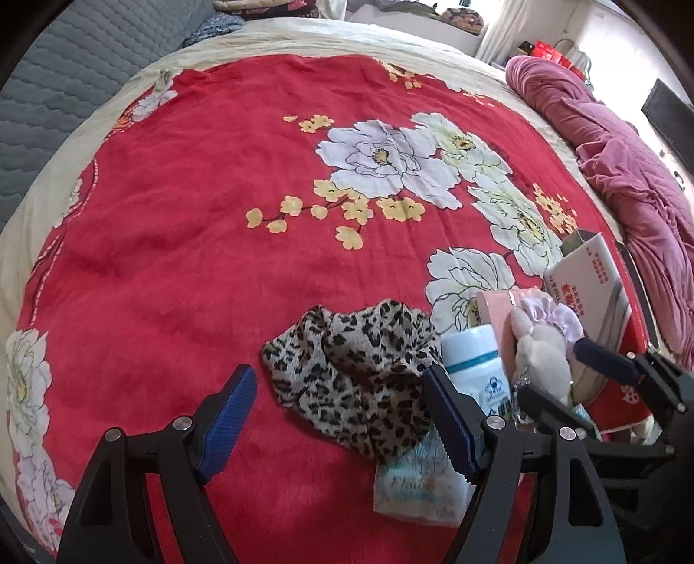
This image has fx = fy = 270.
Operator: Estimate how far the leopard-print cloth at 355,373 lies from the red flowered blanket at 195,217 in the physical scene.
Robot: I'd say 17.0cm.
Operator: Estimate how far the surface at 418,196 lies from the surface at 401,96 in the physical scene.
Robot: I'd say 25.5cm.
Operator: Estimate how far the surface at 307,487 lies from the surface at 473,226 in the physical scene.
Robot: I'd say 24.8cm.
Operator: Estimate how far the surface at 546,174 lies from the surface at 454,422 in the physical scene.
Robot: I'd say 50.6cm.
Operator: what depth is the leopard-print cloth at 355,373 at
Robot: Approximately 13.3cm.
Operator: what depth is the red flowered blanket at 195,217 at
Robot: 18.5cm, roughly.
Operator: How far away from the viewer does the surface at 546,174 sit?
Robot: It's 34.6cm away.
